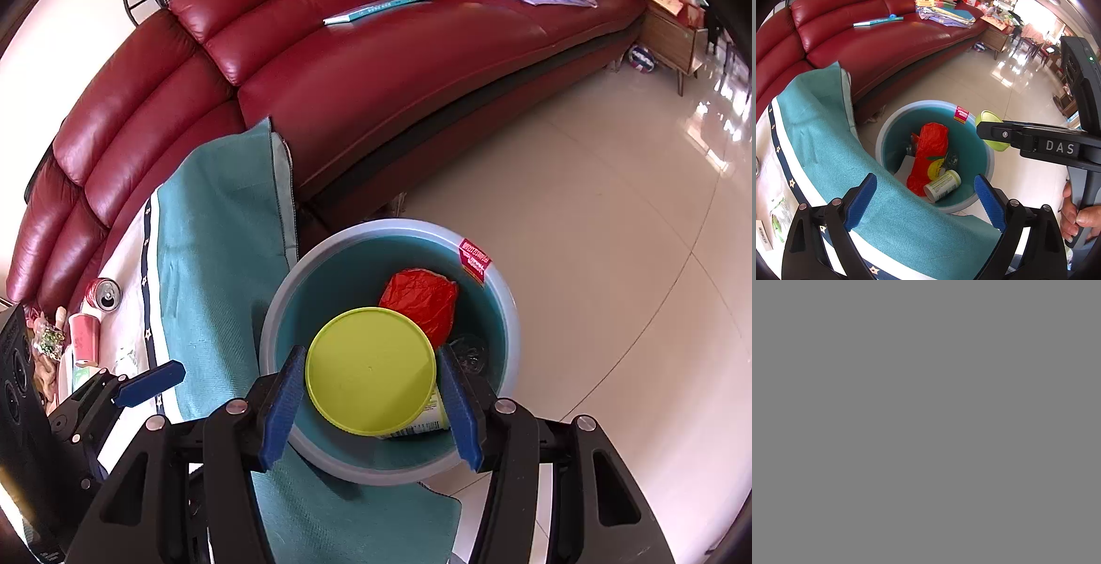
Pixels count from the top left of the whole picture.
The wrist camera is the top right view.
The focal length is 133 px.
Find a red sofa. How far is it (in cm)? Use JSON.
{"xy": [885, 47], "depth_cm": 42.5}
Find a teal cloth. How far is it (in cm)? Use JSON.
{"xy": [827, 138], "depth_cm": 16.2}
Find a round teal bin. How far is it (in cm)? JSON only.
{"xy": [984, 150], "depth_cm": 26.8}
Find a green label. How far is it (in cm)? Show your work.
Location: (942, 187)
Opposite edges: (926, 196), (958, 174)
Size in the image = √((958 − 926)² + (196 − 174)²) = 39 px
Actual size ≈ 10.0 cm
Depth = focal length × actual size ÷ size in the image = 133 × 10.0 ÷ 39 = 34.1 cm
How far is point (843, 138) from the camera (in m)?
0.170
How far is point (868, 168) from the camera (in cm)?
15.6
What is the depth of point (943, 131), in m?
0.334
